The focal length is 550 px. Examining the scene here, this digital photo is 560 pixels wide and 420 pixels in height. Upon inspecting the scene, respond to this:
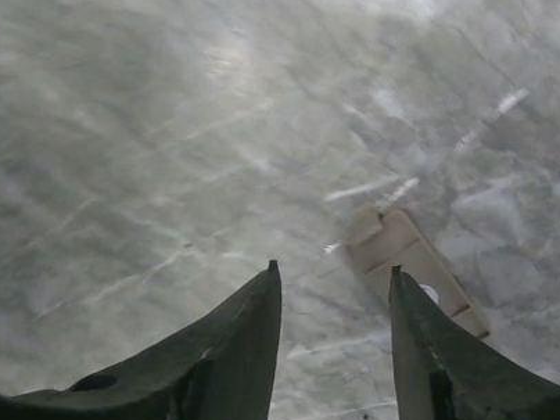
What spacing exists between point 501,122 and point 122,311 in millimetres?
149

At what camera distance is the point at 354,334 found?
191 millimetres

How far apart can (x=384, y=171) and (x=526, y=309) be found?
6.7 centimetres

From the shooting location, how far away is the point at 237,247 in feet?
0.62

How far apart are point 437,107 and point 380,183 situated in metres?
0.03

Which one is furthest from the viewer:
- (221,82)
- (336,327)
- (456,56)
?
(336,327)

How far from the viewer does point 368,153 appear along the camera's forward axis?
16.6 cm

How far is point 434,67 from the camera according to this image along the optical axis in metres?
0.15

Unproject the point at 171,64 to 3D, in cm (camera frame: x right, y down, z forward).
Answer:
(-3.3, -4.4, 17.2)

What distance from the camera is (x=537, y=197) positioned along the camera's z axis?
158 mm

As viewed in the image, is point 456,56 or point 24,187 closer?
point 456,56

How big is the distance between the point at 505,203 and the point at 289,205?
0.225ft

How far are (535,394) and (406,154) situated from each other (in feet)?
0.36

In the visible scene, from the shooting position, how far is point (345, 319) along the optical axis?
0.19m

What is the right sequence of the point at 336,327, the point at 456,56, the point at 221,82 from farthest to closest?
the point at 336,327 > the point at 221,82 > the point at 456,56

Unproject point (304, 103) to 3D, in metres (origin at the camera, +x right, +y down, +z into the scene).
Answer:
(0.008, -0.032, 0.166)

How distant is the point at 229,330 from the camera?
101 mm

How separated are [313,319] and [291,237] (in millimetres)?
32

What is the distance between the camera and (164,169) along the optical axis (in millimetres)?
185

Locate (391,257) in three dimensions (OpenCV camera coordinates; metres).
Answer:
(0.037, 0.016, 0.177)

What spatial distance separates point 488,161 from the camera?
6.22 inches

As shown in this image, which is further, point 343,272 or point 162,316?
point 162,316

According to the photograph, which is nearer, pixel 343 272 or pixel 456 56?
pixel 456 56
